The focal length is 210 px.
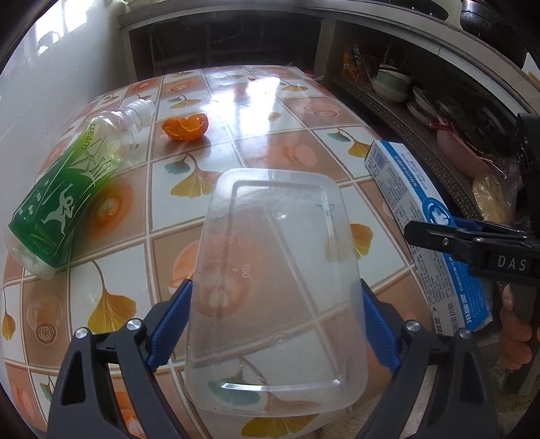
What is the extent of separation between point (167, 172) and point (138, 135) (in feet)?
0.36

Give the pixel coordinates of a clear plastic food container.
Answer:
[274,288]

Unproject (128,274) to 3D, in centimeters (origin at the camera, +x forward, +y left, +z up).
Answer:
(12.7, 10.7, -4.1)

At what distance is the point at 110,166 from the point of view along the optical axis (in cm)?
16.0

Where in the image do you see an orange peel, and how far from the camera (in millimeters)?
(184,126), 199 millimeters

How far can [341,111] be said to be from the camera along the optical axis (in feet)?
0.95

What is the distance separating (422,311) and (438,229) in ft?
0.23

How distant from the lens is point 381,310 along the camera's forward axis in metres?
0.08

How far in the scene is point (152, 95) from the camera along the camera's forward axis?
0.32 metres

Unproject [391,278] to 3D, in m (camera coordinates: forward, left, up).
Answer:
(0.139, -0.096, -0.046)

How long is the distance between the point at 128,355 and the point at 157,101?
393 millimetres

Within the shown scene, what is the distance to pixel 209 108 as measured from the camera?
0.878ft

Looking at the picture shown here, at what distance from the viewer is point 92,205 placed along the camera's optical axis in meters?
0.16

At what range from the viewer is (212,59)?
1.05m

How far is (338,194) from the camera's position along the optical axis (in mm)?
124

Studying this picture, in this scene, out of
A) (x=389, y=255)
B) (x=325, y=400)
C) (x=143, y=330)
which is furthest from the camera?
(x=389, y=255)

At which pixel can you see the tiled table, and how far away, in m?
[271,142], 0.222 m

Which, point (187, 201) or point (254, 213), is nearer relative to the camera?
point (254, 213)

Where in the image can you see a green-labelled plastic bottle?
[67, 189]

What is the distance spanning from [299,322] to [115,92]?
0.64 m

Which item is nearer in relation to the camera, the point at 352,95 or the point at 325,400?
the point at 325,400
